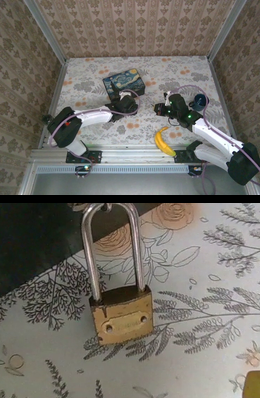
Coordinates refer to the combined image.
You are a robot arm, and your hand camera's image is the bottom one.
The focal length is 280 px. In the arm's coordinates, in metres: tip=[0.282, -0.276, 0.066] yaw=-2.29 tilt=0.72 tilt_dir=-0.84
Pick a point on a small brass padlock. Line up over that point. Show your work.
Small brass padlock: pixel (122, 315)
Where the gripper would land: (106, 379)
Gap right in the picture ≈ 0.006 m
Gap up in the picture ≈ 0.030 m
Picture right, in the arm's axes = (cos(yaw), sin(yaw)) = (cos(-2.29), sin(-2.29)) = (-0.659, -0.752)
Picture up, in the arm's axes = (-sin(yaw), cos(yaw)) = (0.752, -0.659)
Move = gap right × picture right + gap up × picture up = 0.006 × (-0.659, -0.752) + 0.030 × (0.752, -0.659) = (0.019, -0.024) m
Goal = tip + move = (0.282, -0.276) + (0.019, -0.024) = (0.301, -0.300) m
Distance to move = √(0.019² + (-0.024)²) = 0.031 m
Lined up before moving (within 0.02 m)? 0.031 ≥ 0.02, so no
